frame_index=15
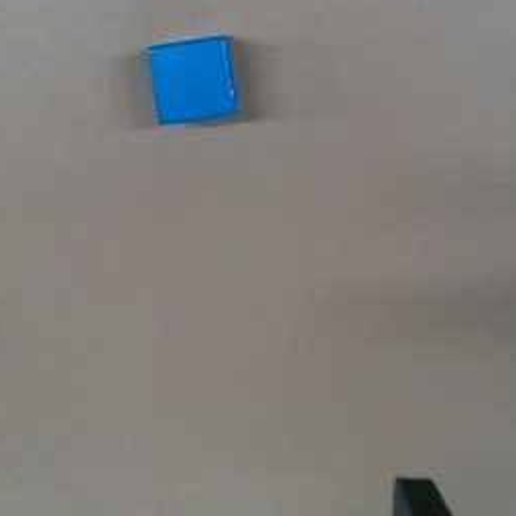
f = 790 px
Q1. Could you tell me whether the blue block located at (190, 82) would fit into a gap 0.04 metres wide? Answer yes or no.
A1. No

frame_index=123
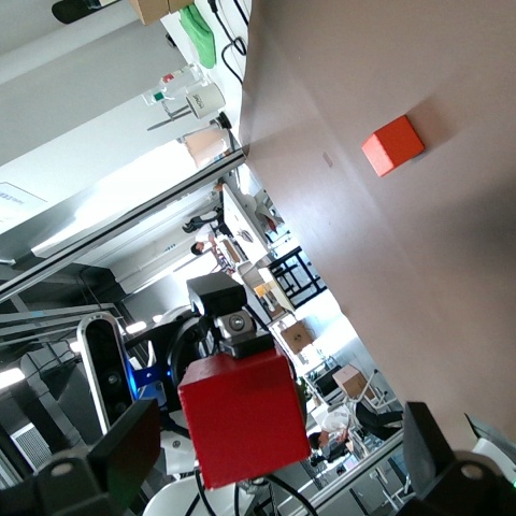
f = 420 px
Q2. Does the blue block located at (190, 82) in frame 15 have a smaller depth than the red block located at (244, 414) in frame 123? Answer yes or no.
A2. No

